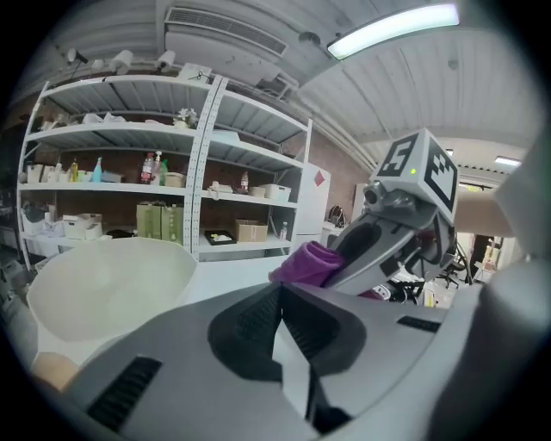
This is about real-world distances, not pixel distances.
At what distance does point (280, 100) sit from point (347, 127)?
70.20 inches

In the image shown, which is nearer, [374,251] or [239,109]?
[374,251]

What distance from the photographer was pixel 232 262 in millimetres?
419

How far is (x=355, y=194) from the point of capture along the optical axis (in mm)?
3264

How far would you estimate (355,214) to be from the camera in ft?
10.748

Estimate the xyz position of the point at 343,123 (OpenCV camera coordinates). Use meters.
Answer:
(1.401, -2.062, 2.211)

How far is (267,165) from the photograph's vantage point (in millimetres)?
1510

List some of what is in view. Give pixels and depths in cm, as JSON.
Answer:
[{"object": "cloth", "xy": [312, 263], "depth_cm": 11.5}]

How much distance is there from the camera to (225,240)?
1044mm

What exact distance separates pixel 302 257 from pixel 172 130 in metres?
1.111

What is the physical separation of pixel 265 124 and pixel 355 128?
232.7 centimetres

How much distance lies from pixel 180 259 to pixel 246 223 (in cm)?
118.1

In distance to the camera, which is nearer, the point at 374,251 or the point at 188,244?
the point at 374,251

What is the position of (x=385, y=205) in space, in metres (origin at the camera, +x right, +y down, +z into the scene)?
(0.118, -0.017, 0.119)

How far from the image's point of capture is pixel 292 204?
1311 mm

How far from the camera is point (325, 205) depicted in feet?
5.562

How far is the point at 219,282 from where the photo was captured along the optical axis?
30.2 centimetres

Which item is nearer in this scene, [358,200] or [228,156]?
[228,156]
